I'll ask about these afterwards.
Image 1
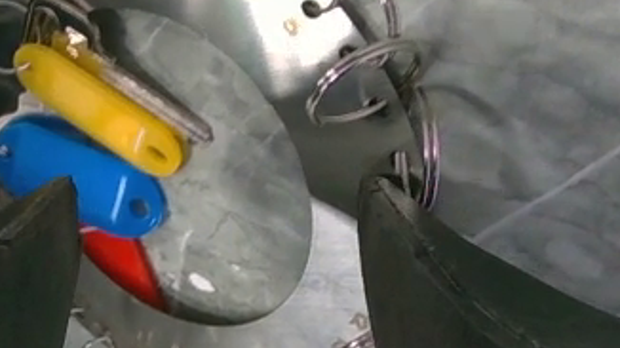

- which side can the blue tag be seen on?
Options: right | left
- left
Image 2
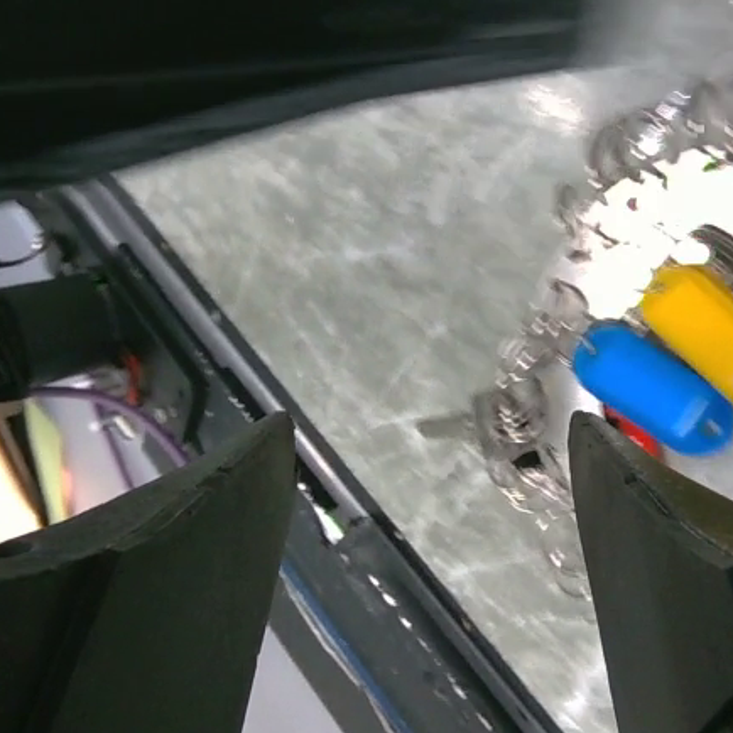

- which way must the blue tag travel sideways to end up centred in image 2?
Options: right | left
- left
